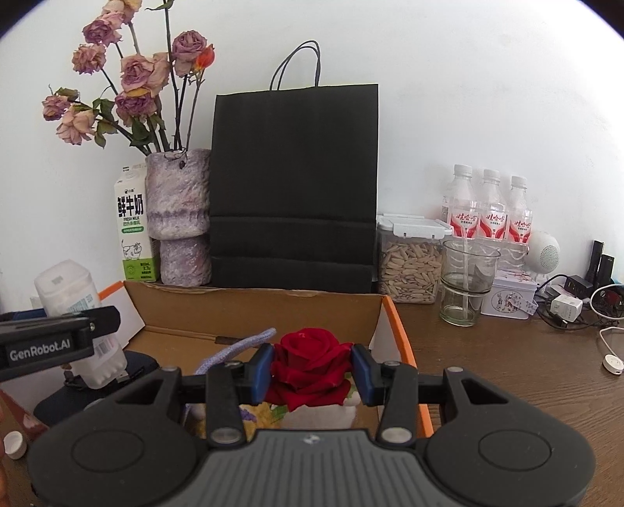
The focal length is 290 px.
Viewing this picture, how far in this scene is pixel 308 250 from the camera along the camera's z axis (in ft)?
1.397

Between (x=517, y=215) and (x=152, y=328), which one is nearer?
(x=152, y=328)

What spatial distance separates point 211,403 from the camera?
68mm

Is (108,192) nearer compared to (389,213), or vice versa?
(389,213)

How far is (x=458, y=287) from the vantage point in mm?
368

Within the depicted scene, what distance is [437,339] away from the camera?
343 millimetres

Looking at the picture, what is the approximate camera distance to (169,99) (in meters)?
0.448

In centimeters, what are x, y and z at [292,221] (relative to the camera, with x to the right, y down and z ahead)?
(-2.9, -8.8, 41.5)

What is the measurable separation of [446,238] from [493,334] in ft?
0.516

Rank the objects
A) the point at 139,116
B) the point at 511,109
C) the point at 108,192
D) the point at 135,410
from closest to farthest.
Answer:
the point at 135,410, the point at 139,116, the point at 511,109, the point at 108,192

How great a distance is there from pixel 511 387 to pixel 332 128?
0.392m

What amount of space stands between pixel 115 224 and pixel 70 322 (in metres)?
0.612

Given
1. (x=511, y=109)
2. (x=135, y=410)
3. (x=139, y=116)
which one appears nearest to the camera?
(x=135, y=410)

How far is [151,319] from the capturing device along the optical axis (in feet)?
1.100

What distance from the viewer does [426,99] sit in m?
0.412

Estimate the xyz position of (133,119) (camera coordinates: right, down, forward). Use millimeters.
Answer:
(-311, -282, 375)

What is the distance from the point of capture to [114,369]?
0.172 m

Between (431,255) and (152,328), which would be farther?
(431,255)

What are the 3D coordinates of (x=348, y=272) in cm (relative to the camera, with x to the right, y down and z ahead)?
(5.3, -1.3, 42.4)

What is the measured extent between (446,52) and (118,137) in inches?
28.38

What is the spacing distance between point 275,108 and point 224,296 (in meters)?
0.281

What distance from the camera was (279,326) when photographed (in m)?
0.316

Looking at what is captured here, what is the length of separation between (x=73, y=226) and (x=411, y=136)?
872 millimetres
